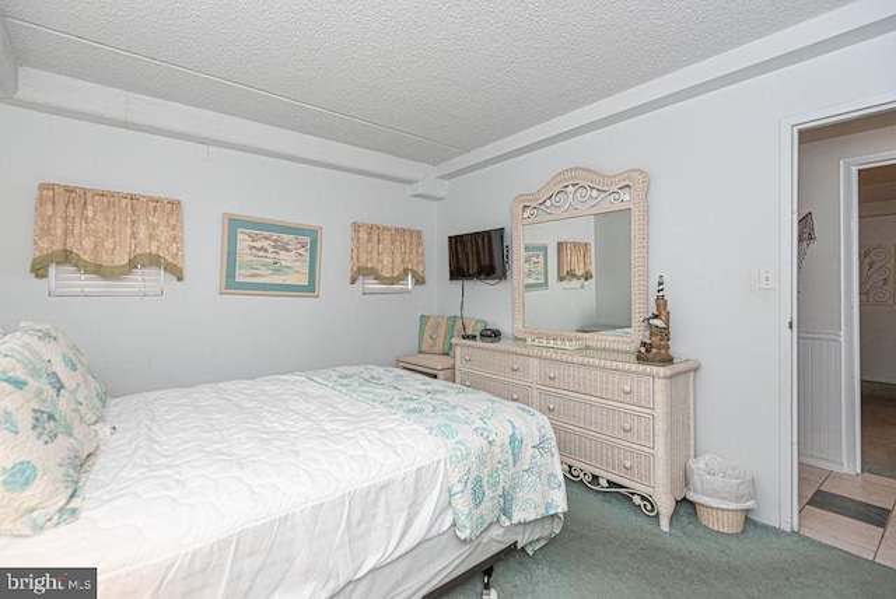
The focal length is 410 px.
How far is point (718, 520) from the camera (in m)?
2.180
